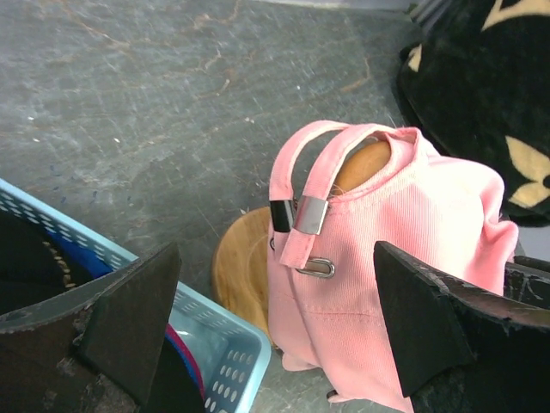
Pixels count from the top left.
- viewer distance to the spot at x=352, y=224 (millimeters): 188
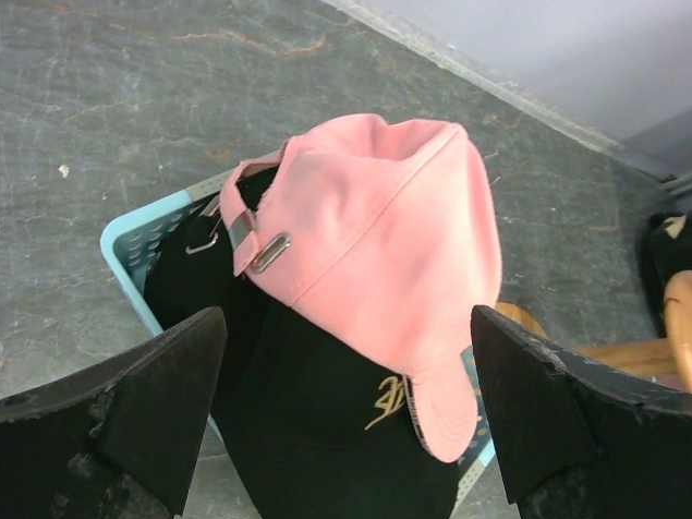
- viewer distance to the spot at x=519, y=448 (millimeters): 105
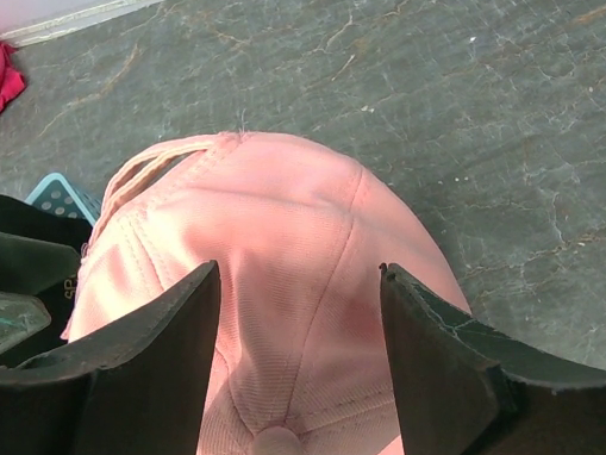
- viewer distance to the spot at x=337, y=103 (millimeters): 444
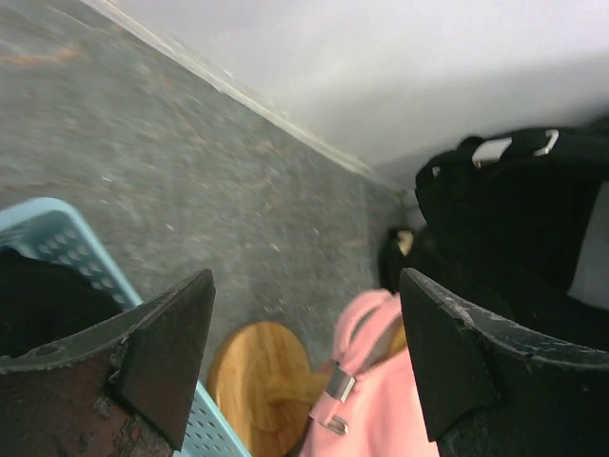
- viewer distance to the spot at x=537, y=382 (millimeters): 59
